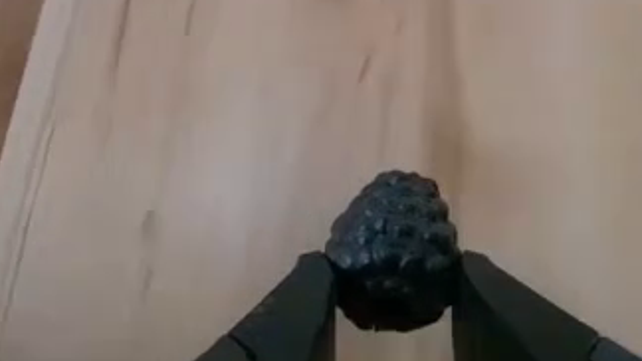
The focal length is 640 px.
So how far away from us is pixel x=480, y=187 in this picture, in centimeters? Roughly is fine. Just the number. 15
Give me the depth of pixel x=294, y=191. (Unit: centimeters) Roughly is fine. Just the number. 14
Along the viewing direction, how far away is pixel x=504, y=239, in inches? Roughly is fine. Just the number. 6
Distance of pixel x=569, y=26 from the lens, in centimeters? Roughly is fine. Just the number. 17
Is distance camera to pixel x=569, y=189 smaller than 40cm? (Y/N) Y.
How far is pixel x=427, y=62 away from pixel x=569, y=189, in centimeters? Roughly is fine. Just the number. 5
